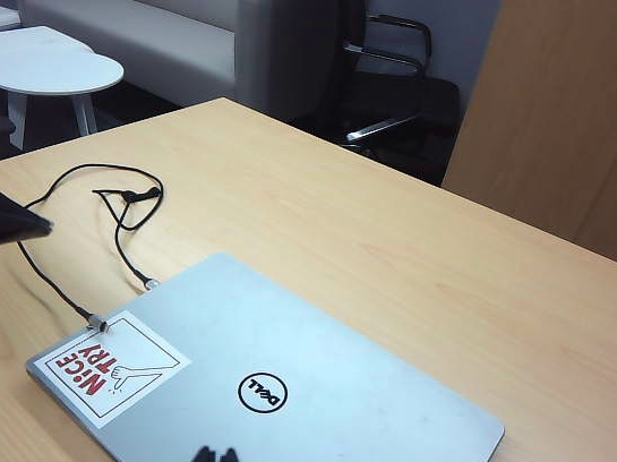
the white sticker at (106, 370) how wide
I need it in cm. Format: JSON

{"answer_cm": 9}

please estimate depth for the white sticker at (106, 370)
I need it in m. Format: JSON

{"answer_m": 0.42}

